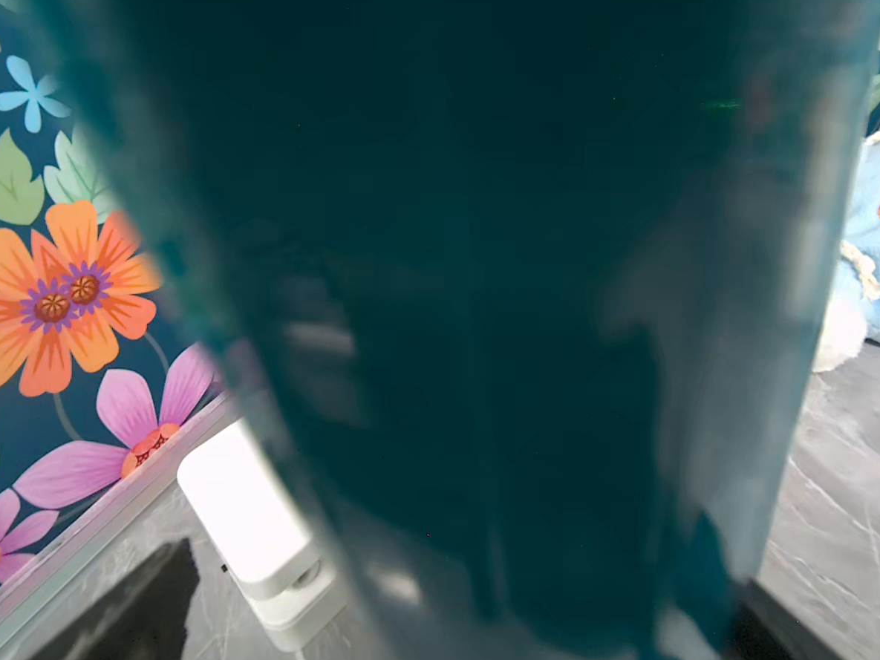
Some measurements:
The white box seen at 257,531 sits 119 mm from the gripper's fingertips.
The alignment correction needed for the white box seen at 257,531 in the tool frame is 70 mm left and 72 mm down.
